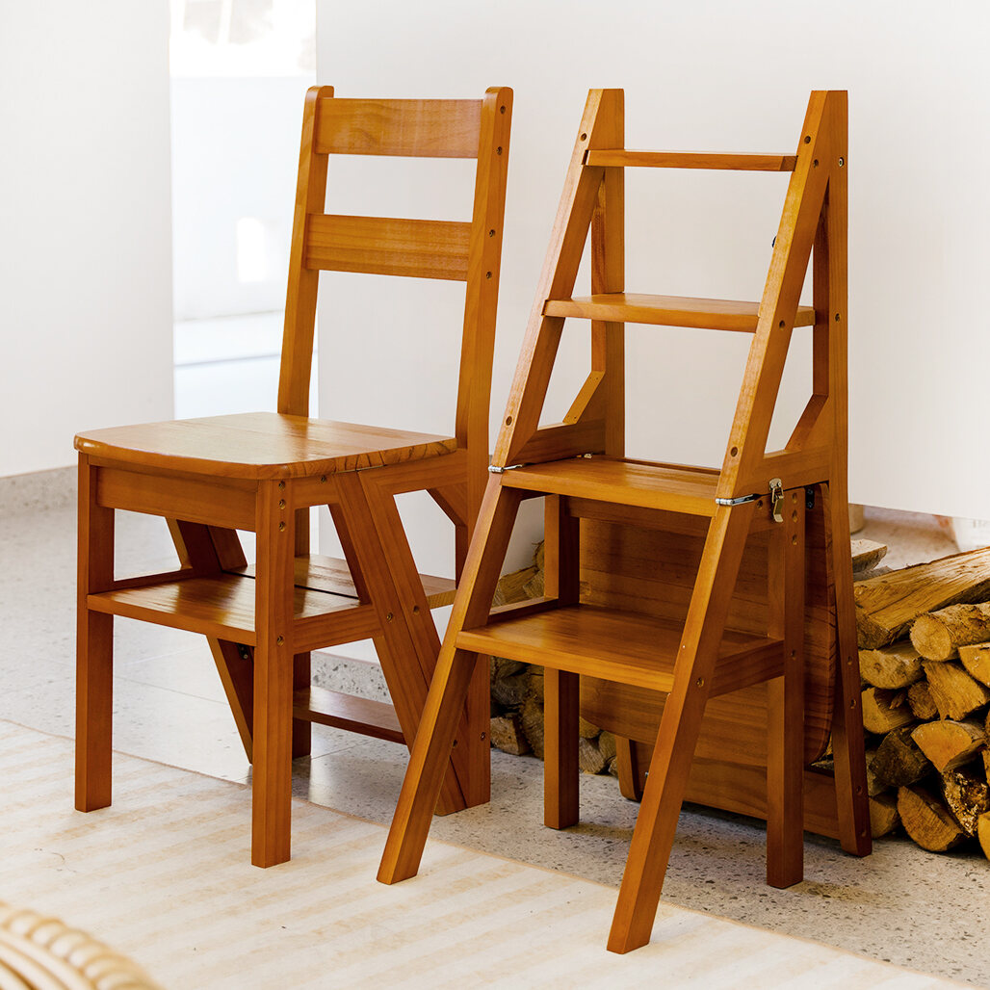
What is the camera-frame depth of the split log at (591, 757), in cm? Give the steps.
Edges: (592, 739), (592, 774)
Actual size across the line of sight ≈ 6.0 cm
Apparent size = 774 − 739 = 35 px
Focal length ≈ 1530 px
Depth = focal length × actual size / apparent size = 1530 × 6.0 / 35 = 262.3 cm
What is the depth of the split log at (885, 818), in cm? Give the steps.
Edges: (884, 793), (884, 836)
Actual size across the line of sight ≈ 6.4 cm
Apparent size = 836 − 793 = 43 px
Depth = focal length × actual size / apparent size = 1530 × 6.4 / 43 = 227.7 cm
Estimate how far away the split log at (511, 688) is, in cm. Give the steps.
Edges: (509, 676), (509, 709)
Actual size across the line of sight ≈ 5.9 cm
Apparent size = 709 − 676 = 33 px
Depth = focal length × actual size / apparent size = 1530 × 5.9 / 33 = 273.5 cm
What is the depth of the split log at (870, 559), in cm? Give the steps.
Edges: (850, 551), (887, 551)
Actual size across the line of sight ≈ 6.1 cm
Apparent size = 887 − 850 = 37 px
Depth = focal length × actual size / apparent size = 1530 × 6.1 / 37 = 252.2 cm
